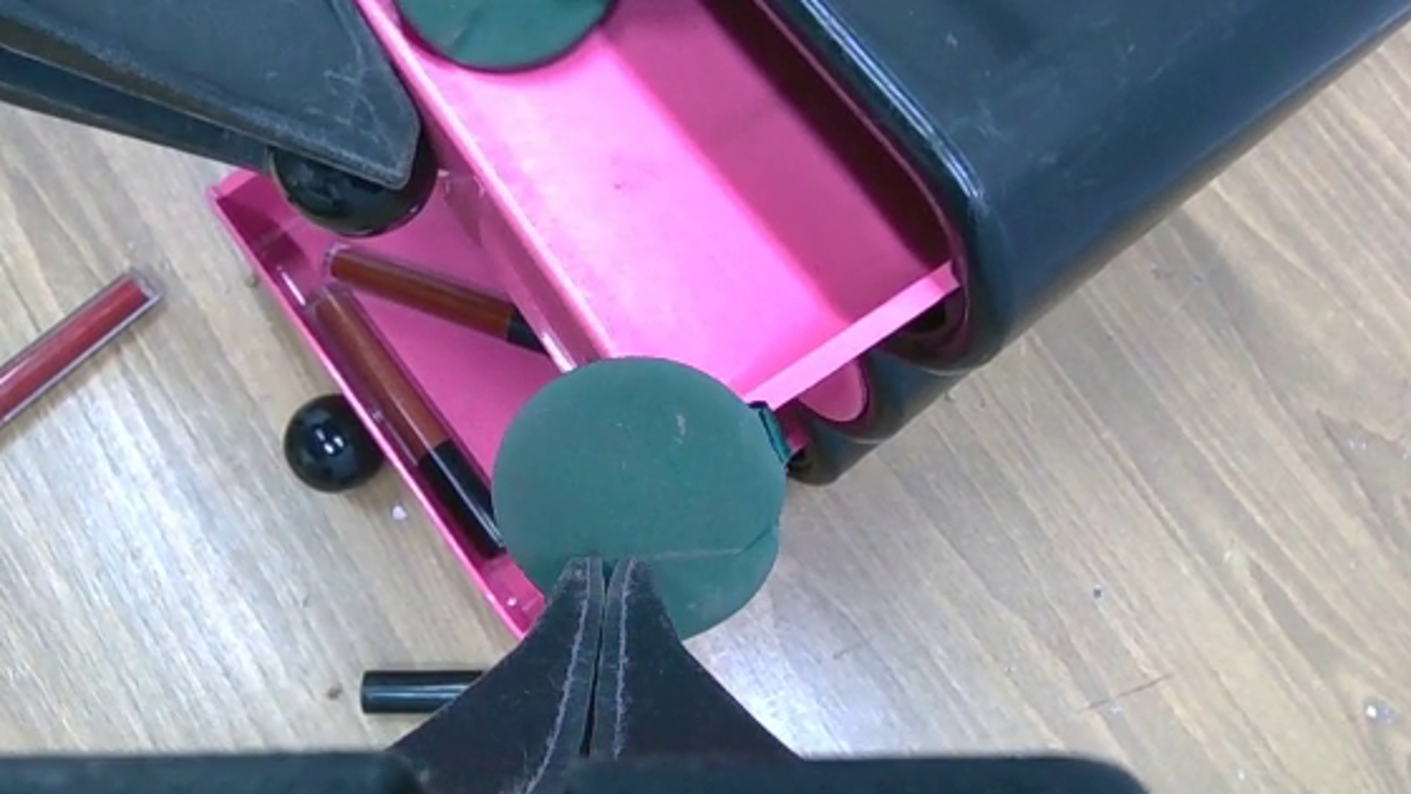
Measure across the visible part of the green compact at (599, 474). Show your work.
Physical size ≈ 4.3 cm
Opposite edges: (502, 442), (780, 533)
Size in pixels = √((780 - 502)² + (533 - 442)²) = 293 px
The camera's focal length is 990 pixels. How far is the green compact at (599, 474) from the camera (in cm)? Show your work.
Distance = focal length · physical size / size in pixels = 990 · 4.3 / 293 = 14.5 cm
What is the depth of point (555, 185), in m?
0.205
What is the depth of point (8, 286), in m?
0.328
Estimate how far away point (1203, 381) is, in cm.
35.2
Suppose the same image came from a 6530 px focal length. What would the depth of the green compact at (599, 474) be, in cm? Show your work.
Distance = focal length · physical size / size in pixels = 6530 · 4.3 / 293 = 95.8 cm
